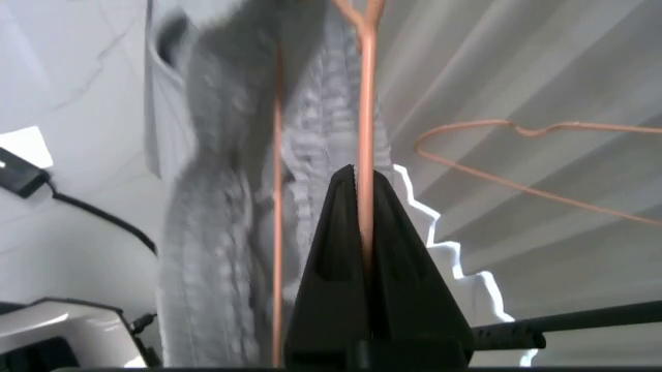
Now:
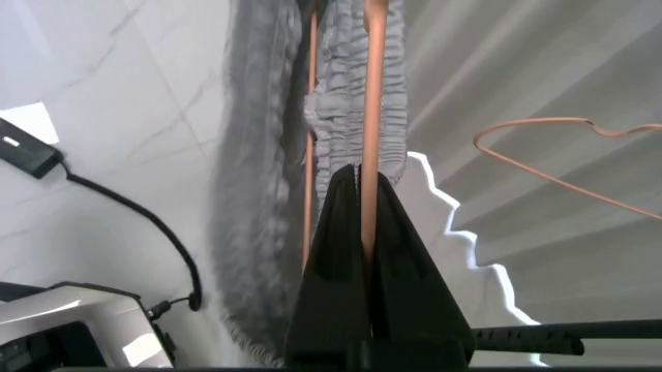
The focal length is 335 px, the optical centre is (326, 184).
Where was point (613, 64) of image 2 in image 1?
[574, 74]
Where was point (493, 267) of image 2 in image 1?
[481, 274]
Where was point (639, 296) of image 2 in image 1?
[617, 297]
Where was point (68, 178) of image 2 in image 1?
[54, 197]
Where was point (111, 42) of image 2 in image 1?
[99, 65]
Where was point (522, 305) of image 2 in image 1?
[511, 310]
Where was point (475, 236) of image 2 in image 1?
[459, 246]
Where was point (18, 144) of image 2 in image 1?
[4, 165]
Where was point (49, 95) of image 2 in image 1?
[41, 117]
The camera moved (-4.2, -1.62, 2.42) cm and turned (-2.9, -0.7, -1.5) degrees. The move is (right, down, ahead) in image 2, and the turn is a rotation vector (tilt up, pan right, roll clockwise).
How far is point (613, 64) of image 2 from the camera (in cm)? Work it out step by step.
Same point in image 1: (574, 74)
Lens distortion: too large to triangulate
Depth by eye ≈ 77.4 cm
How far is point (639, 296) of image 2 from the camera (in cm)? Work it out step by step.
Same point in image 1: (617, 297)
Lens distortion: too large to triangulate
Depth by eye ≈ 90.1 cm
